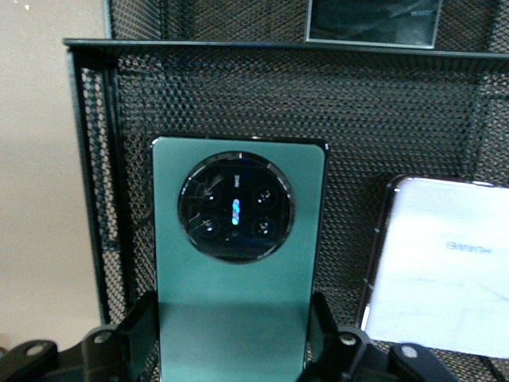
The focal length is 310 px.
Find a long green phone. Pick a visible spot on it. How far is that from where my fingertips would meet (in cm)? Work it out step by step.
Where the fingertips would meet: at (236, 304), depth ≈ 16.4 cm
Long green phone: at (237, 202), depth ≈ 12.2 cm
Forward = object depth - fingertip depth = 12.2 - 16.4 = -4.2 cm
Right of the fingertips ≈ 0.3 cm
Down from the fingertips ≈ -5.6 cm
Straight-line distance = √(forward² + right² + down²) = √((-4.2)² + 0.3² + (-5.6)²) = 7.0 cm
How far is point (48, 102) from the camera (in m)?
0.266
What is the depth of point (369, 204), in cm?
27.8
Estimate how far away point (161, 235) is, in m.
0.129
